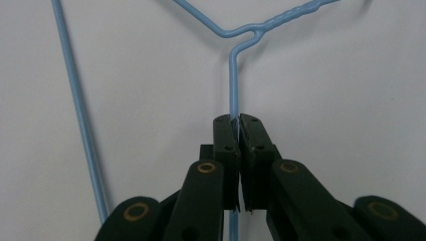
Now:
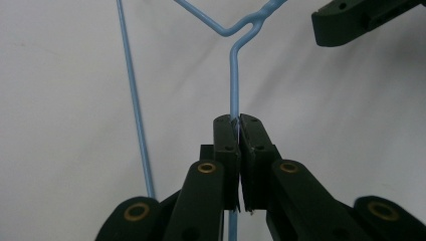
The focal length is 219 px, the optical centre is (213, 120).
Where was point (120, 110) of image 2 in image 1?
[70, 133]
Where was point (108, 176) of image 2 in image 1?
[67, 226]
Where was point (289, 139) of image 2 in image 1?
[305, 144]
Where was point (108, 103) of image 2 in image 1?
[53, 125]
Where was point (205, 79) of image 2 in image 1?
[176, 71]
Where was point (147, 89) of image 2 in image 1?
[100, 98]
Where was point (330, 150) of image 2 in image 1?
[366, 153]
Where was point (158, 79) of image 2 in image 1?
[113, 81]
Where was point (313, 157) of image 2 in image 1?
[343, 166]
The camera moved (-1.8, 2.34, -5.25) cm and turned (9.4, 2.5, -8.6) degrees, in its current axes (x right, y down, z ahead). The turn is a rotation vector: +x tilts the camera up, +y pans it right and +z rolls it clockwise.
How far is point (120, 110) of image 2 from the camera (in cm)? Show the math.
Same point in image 1: (70, 133)
Lens distortion: small
Corrected for the turn = (70, 133) rotated by (-9.4, -2.5, 8.6) degrees = (50, 147)
Parallax in x = 50 - 120 = -70 px
Pixels from centre = 50 - 213 = -163 px
Depth = (focal length × move right - pixels from centre × move ahead) / parallax = (219 × (-1.8) - (-163) × (-5.25)) / (-70) = (-394.2 - 855.75) / (-70) = -1249.95 / (-70) = 17.9 cm
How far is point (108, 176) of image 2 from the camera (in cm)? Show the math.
Same point in image 1: (67, 226)
Lens distortion: small
Corrected for the turn = (67, 226) rotated by (-9.4, -2.5, 8.6) degrees = (19, 251)
Parallax in x = 19 - 108 = -89 px
Pixels from centre = 19 - 213 = -194 px
Depth = (focal length × move right - pixels from centre × move ahead) / parallax = (219 × (-1.8) - (-194) × (-5.25)) / (-89) = (-394.2 - 1018.5) / (-89) = -1412.7 / (-89) = 15.9 cm
